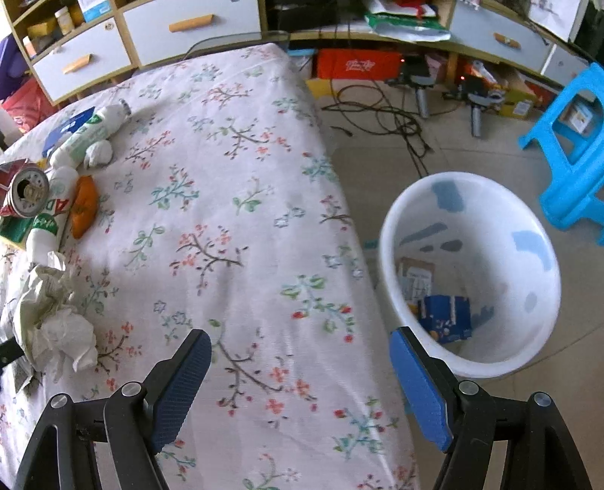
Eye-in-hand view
what depth is the blue box at (446, 314) at
0.283 m

Could you estimate how far the card at (415, 279) is from the camera?
0.321 m

Compute the depth of the surface at (291, 83) in camera coordinates.
0.270 m

So how far away from us is the surface at (184, 305) in this picture?
0.164 m

